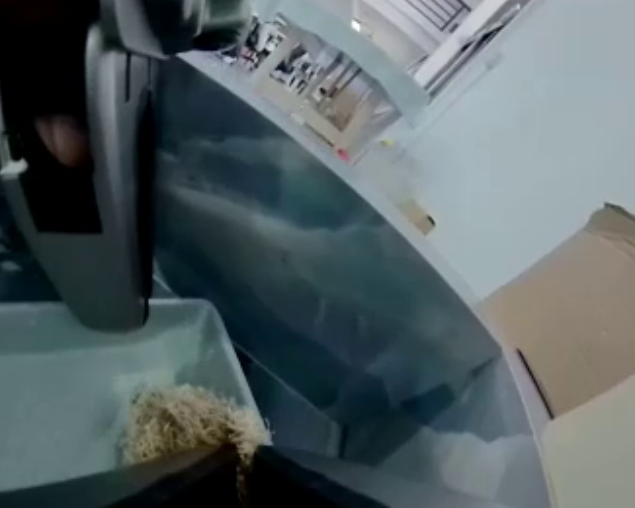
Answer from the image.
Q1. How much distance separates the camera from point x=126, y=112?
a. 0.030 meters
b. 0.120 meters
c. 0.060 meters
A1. c

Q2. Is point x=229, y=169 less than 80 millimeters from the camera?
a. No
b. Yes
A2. a

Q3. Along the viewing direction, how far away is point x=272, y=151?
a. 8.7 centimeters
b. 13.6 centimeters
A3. b

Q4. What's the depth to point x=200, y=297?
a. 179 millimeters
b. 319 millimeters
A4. a

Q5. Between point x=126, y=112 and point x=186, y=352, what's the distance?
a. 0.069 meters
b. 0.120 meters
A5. b

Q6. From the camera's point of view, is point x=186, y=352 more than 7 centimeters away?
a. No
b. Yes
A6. b

